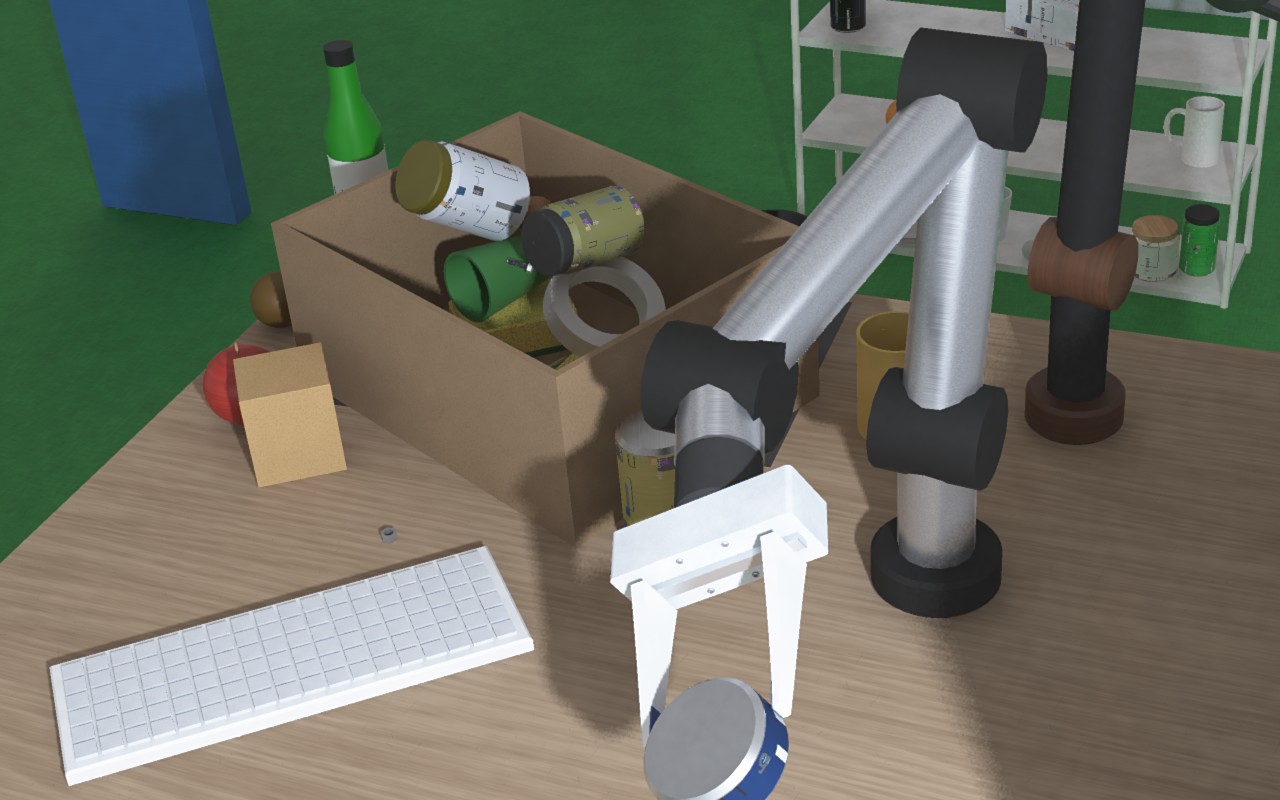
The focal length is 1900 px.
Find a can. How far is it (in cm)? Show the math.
Pixel: (716, 745)
Opposite edges: (648, 738), (788, 738)
Apparent size = 788 - 648 = 140 px
Physical size: about 8.6 cm
Distance = focal length * physical size / apparent size = 1900 * 8.6 / 140 = 116.7 cm
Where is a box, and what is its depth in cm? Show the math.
Pixel: (289, 414)
Opposite edges: (276, 351), (301, 478)
Apparent size = sqrt((301 - 276)^2 + (478 - 351)^2) = 129 px
Physical size: about 11.5 cm
Distance = focal length * physical size / apparent size = 1900 * 11.5 / 129 = 169.4 cm
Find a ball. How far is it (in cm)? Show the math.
Pixel: (270, 301)
Opposite edges: (263, 276), (273, 326)
Apparent size = sqrt((273 - 263)^2 + (326 - 276)^2) = 51 px
Physical size: about 5.1 cm
Distance = focal length * physical size / apparent size = 1900 * 5.1 / 51 = 190.0 cm
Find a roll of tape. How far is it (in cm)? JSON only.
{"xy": [606, 273], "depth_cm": 177.5}
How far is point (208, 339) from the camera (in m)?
3.619
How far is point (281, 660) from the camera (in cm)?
147.1
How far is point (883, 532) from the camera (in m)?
1.518
